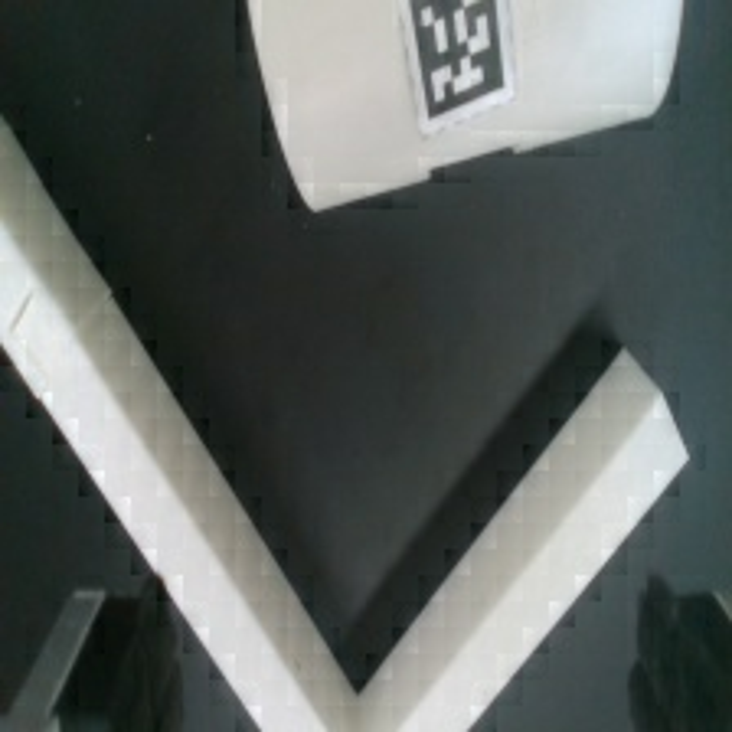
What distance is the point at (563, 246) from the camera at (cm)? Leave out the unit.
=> 21.2
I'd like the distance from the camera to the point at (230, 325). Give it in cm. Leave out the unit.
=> 21.4
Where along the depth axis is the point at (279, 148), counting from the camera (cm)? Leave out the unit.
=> 20.1
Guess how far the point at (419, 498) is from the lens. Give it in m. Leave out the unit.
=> 0.232
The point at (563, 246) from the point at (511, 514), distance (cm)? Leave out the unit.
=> 6.9
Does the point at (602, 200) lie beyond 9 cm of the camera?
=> yes
